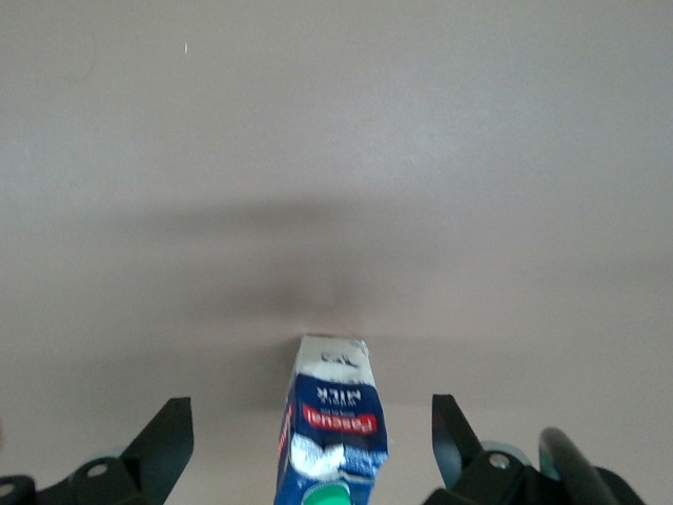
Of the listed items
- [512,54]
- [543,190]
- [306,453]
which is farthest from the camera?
[543,190]

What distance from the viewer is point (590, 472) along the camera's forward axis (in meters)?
0.095

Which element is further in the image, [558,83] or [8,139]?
[8,139]

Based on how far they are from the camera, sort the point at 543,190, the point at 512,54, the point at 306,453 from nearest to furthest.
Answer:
1. the point at 306,453
2. the point at 512,54
3. the point at 543,190

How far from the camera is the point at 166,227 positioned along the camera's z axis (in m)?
0.438

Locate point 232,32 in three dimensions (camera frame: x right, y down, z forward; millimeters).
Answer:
(-104, -218, 396)

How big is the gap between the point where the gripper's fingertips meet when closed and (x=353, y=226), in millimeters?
284

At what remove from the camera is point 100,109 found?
0.415 meters

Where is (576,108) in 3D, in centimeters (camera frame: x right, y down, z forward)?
(23.6, -14.5, 40.1)

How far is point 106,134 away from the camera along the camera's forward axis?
42.0 centimetres

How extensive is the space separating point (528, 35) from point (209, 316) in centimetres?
43.7

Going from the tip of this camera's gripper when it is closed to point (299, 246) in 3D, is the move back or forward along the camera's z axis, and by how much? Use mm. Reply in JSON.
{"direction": "forward", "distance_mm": 274}

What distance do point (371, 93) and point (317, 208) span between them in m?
0.128

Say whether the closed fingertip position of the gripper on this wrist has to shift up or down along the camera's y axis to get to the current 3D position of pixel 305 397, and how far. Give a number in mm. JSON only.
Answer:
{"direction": "down", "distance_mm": 50}

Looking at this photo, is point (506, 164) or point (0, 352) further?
point (0, 352)

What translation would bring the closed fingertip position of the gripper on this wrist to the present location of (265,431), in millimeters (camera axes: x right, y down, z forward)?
(-78, 153, 322)

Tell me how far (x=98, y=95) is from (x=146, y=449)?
0.416 meters

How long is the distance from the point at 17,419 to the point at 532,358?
2.024 feet

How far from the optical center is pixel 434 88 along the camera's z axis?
402 mm

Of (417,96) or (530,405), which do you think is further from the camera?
(530,405)

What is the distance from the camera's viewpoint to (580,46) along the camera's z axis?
39.0cm

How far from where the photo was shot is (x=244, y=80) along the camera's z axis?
1.329 ft

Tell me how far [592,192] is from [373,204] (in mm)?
226

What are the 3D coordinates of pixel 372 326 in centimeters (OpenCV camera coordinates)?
(3.7, 8.1, 45.4)

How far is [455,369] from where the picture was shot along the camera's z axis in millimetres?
462

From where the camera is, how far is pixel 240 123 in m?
0.414

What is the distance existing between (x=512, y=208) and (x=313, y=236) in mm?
210
